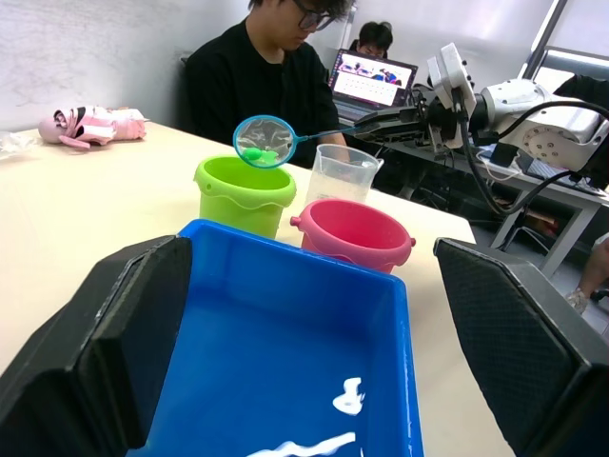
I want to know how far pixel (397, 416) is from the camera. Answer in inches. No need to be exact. Depth: 8 in.
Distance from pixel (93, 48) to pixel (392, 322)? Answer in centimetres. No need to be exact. Roughly 74 cm in a straight line.
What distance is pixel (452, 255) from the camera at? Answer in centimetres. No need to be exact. That's 9 cm.
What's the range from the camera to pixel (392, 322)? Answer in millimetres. Looks like 272 mm.
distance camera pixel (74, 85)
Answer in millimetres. 681 mm or so.
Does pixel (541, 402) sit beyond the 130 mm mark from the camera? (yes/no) No
